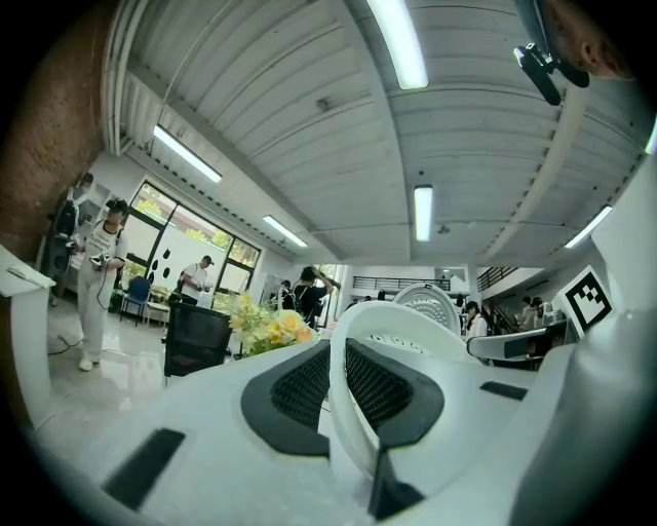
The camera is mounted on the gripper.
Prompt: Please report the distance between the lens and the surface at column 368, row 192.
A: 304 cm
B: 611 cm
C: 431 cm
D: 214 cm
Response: D

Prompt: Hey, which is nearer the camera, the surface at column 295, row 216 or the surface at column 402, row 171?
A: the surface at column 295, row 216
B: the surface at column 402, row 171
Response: B

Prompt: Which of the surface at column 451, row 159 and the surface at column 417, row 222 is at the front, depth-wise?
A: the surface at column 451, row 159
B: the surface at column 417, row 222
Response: A

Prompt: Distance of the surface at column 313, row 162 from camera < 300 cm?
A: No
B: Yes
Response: B

